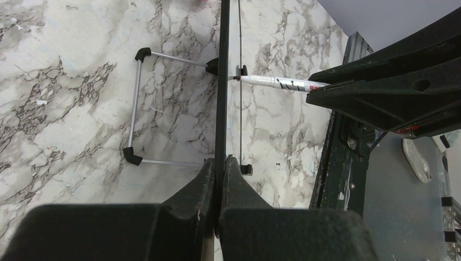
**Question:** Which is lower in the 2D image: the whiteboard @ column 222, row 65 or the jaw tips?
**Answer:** The jaw tips

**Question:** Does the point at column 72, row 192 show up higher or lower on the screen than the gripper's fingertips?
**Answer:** Lower

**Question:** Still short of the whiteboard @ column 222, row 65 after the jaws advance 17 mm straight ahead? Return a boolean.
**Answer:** True

